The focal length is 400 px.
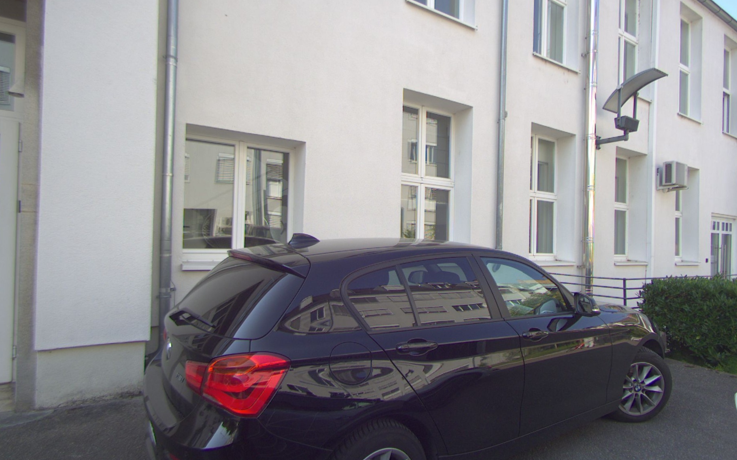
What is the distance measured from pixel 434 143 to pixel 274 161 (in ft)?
9.32

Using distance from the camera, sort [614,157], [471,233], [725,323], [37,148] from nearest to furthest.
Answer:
[37,148]
[725,323]
[471,233]
[614,157]

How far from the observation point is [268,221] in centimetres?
553

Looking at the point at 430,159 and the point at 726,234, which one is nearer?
the point at 430,159

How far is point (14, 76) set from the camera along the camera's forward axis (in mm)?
3150

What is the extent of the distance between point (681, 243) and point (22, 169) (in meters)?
13.7

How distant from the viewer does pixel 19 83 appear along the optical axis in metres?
3.12

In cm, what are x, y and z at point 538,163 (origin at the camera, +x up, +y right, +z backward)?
(133, 356, -841)

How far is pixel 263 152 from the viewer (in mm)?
6298

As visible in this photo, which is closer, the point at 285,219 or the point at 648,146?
the point at 285,219

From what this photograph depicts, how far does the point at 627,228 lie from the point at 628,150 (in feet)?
5.74

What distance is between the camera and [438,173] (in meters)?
7.00

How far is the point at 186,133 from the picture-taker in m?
4.55

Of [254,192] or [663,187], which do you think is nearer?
[254,192]

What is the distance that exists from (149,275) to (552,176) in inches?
289

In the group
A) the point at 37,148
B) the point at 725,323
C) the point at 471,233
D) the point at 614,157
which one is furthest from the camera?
the point at 614,157

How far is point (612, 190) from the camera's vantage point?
985cm

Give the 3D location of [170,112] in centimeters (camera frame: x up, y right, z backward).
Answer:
(116, -203, -411)

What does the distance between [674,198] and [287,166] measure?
11.1 metres

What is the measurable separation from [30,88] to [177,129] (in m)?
1.47

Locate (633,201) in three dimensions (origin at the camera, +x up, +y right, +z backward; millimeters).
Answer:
(627, 6210, -9379)

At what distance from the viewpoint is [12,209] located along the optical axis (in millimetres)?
3074

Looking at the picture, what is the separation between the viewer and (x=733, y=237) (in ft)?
40.0
